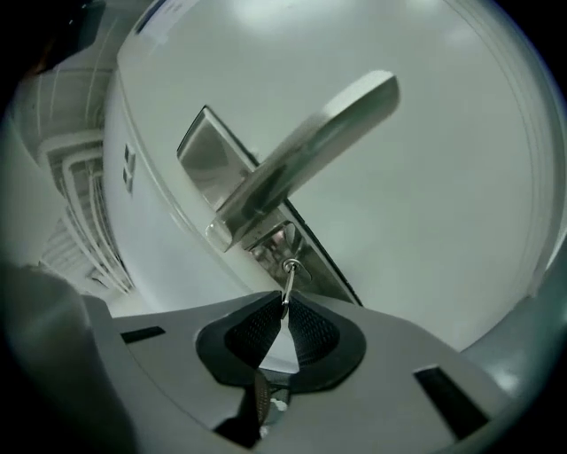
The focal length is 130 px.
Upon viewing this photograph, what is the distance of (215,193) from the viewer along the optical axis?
12.2cm

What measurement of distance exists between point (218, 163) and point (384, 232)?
0.168m

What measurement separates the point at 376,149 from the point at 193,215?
0.684 ft

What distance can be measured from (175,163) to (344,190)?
0.196 m

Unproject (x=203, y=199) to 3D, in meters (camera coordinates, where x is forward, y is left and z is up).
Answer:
(0.140, 0.097, 0.030)

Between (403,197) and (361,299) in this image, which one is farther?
(361,299)

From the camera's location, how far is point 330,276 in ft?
0.420

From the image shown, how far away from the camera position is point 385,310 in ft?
0.464

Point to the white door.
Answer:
(425,221)

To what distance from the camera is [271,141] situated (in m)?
0.104

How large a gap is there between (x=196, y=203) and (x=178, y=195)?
36mm

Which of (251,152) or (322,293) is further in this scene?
(322,293)

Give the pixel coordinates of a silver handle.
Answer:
(311, 150)

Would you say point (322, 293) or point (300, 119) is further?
point (322, 293)

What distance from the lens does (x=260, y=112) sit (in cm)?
9.6

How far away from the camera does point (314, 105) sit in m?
0.085

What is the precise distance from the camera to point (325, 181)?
107 mm

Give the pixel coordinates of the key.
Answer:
(290, 285)

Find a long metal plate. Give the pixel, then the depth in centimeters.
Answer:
(199, 150), 11.0 centimeters

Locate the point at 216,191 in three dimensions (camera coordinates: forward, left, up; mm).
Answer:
(122, 69, 33)

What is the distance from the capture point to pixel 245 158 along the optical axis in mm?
108
